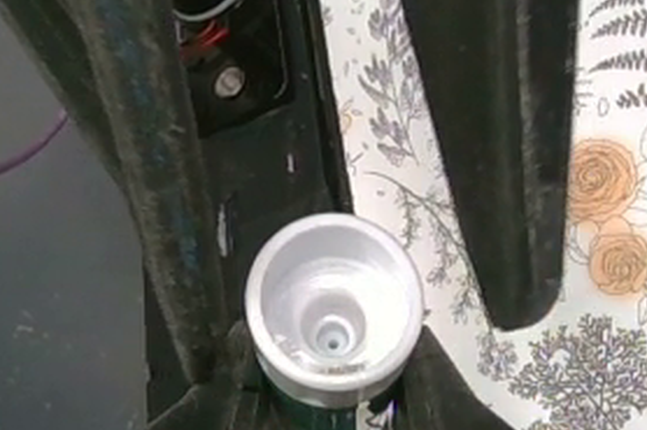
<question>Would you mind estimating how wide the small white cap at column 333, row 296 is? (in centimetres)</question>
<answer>1.9 cm</answer>
